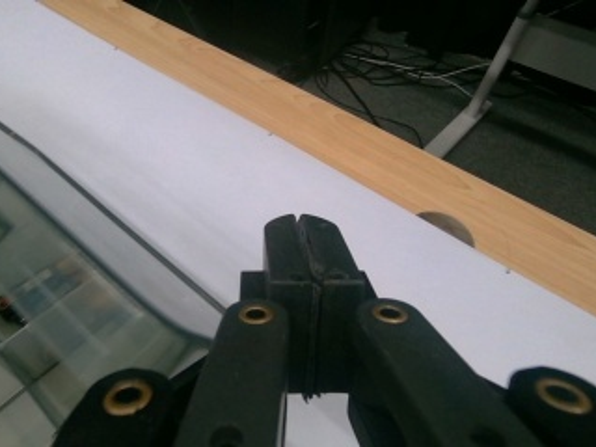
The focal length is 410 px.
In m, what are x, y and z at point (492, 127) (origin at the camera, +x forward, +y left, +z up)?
(1.579, -0.723, 0.359)

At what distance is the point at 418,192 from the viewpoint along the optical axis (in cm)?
34.3

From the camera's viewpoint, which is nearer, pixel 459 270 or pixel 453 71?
pixel 459 270

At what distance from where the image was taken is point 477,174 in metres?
1.391

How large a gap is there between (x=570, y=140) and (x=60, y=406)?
1.831 metres

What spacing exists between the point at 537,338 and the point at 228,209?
204 mm

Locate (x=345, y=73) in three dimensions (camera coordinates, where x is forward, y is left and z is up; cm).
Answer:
(170.1, -19.3, 62.2)

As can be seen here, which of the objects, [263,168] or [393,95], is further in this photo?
[393,95]

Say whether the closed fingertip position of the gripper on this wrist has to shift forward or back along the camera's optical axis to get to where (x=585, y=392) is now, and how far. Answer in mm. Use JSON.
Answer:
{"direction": "back", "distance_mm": 55}

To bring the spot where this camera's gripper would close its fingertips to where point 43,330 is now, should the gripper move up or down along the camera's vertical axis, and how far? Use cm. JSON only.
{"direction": "down", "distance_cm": 4.3}

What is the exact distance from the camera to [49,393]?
7.27 inches

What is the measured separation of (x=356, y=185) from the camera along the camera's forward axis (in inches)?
12.12

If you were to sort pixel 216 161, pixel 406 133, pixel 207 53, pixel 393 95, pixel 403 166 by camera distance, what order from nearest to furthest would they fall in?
1. pixel 216 161
2. pixel 403 166
3. pixel 207 53
4. pixel 406 133
5. pixel 393 95

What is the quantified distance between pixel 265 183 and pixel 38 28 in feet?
1.050

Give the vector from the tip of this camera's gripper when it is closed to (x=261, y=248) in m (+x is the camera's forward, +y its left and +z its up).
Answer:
(0.148, 0.023, -0.010)

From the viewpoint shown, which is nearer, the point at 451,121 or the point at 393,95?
the point at 451,121

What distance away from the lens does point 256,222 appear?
0.274 m

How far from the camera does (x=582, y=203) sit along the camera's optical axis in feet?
4.475

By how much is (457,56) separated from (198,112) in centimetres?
184.5

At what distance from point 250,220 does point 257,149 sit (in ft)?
0.239

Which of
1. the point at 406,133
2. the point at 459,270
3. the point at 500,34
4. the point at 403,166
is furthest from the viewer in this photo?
the point at 500,34

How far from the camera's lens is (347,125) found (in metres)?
0.391

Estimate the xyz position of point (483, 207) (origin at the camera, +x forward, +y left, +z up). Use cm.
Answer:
(34.2, -14.9, 1.3)

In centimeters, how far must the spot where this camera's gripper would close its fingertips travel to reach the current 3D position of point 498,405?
6.7

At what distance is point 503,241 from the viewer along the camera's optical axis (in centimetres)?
32.1

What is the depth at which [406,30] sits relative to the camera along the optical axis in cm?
191.4

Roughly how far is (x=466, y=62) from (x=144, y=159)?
1880mm
